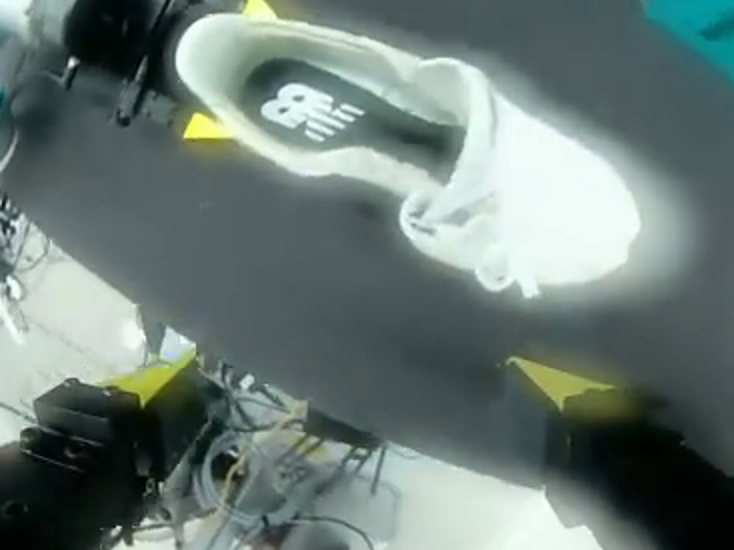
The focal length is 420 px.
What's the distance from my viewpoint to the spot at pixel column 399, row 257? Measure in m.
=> ~0.299 m
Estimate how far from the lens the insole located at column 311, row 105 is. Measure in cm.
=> ~24.5 cm
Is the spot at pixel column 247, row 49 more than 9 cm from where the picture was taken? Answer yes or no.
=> yes
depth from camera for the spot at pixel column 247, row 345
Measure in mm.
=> ~330 mm
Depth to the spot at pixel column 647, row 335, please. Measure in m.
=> ~0.285 m
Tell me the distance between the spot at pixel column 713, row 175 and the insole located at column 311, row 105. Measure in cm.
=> ~32.1 cm
